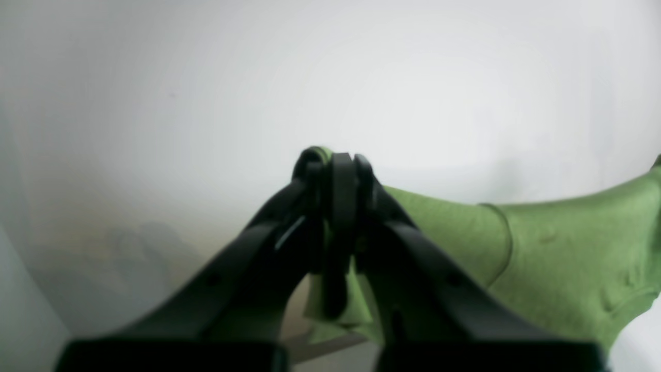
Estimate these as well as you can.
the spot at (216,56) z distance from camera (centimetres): 29.7
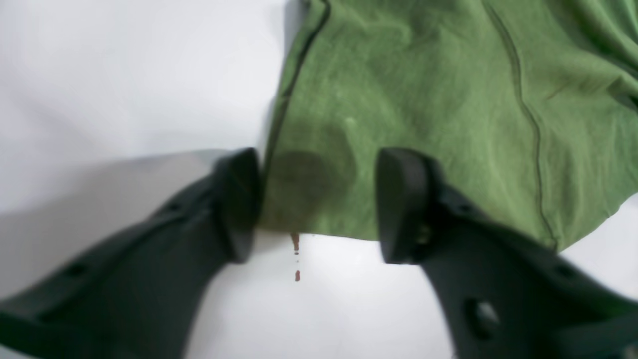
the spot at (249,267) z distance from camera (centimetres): 12.2
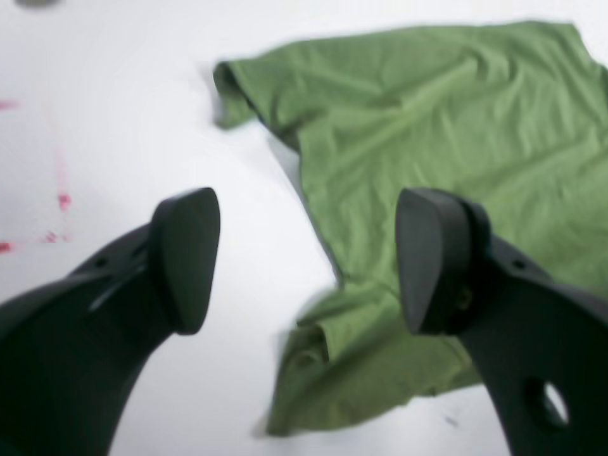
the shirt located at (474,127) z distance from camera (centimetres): 39.8
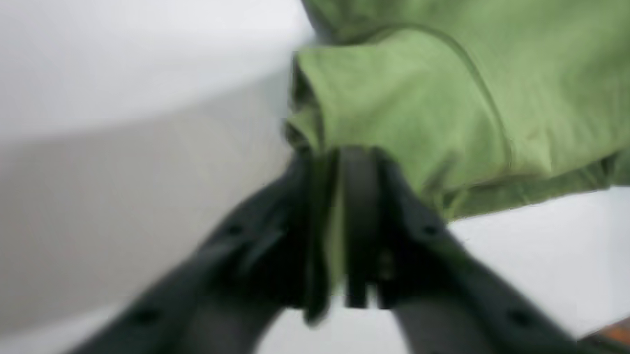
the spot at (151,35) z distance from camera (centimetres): 23.7
